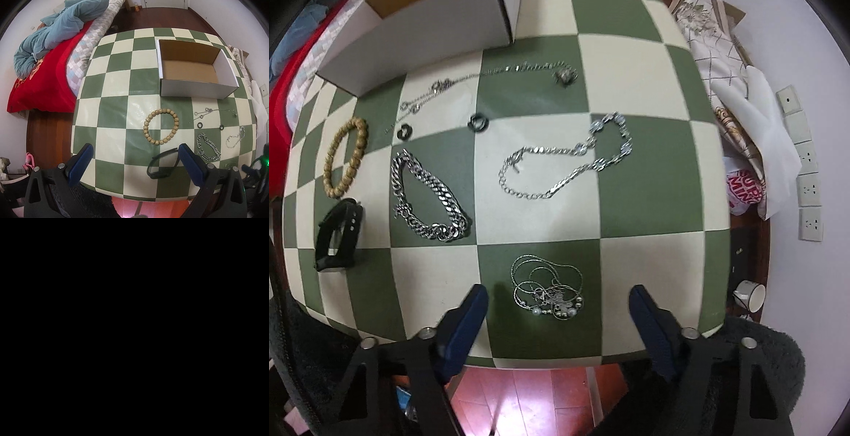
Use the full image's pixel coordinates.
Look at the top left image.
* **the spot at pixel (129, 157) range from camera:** 209 mm
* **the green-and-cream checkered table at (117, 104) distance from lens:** 246 mm
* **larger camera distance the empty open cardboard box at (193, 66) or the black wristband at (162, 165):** the empty open cardboard box
